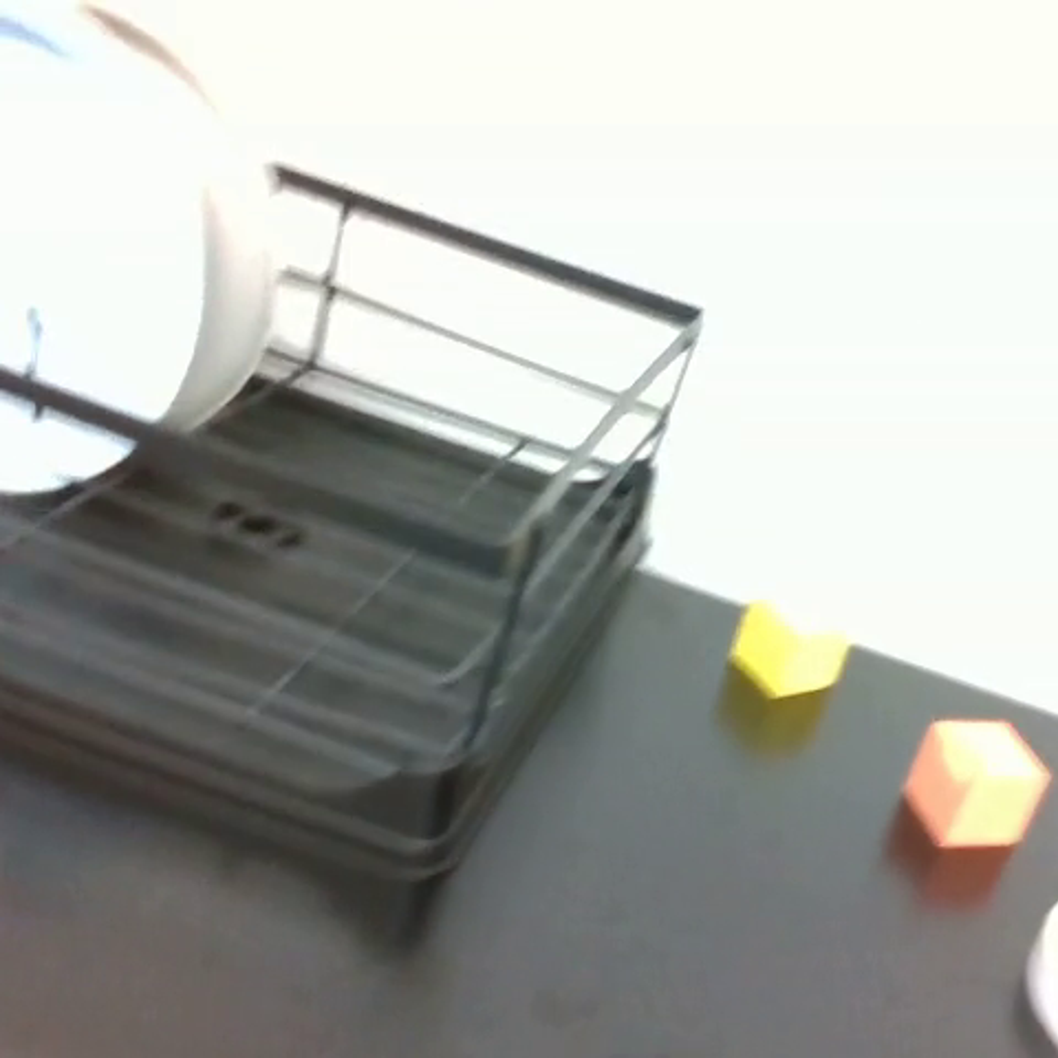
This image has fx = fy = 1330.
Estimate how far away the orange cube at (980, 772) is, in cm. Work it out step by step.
Actual span ≈ 6.3 cm
Edges: (946, 853), (1003, 721)
Span in pixels = √((1003 - 946)² + (853 - 721)²) = 144 px
Depth = focal length · actual span / span in pixels = 1330 · 6.3 / 144 = 58.2 cm
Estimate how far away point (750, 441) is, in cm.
70.0
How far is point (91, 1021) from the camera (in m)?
0.381
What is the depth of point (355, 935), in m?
0.435
